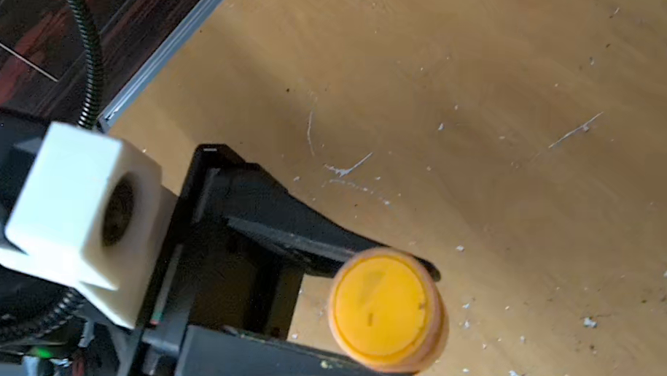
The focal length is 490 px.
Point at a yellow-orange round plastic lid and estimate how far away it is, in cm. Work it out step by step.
Pixel: (380, 303)
Opposite edges: (331, 308), (430, 308)
Size in pixels = 430 - 331 = 99 px
Physical size: about 3.0 cm
Distance from the camera = focal length * physical size / size in pixels = 490 * 3.0 / 99 = 14.8 cm
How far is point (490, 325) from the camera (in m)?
0.368
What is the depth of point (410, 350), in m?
0.141
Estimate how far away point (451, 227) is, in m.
0.405
